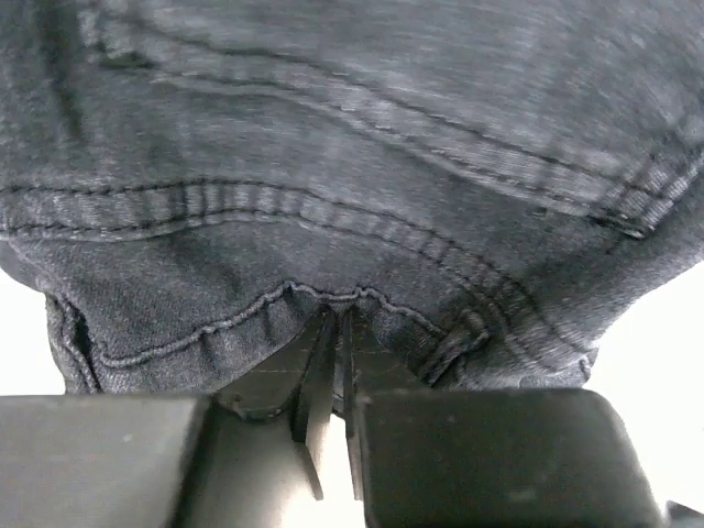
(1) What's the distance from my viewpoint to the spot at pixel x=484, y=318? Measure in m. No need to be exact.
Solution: It's 0.11 metres away.
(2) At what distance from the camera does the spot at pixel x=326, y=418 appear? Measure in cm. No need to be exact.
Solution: 11 centimetres or so.
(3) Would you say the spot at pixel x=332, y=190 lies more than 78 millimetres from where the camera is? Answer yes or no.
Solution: Yes
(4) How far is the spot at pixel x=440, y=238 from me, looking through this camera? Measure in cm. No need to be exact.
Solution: Roughly 11 centimetres.
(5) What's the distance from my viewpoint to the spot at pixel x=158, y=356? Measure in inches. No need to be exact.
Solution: Around 4 inches.
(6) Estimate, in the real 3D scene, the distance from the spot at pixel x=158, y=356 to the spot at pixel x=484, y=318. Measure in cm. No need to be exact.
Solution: They're about 9 centimetres apart.
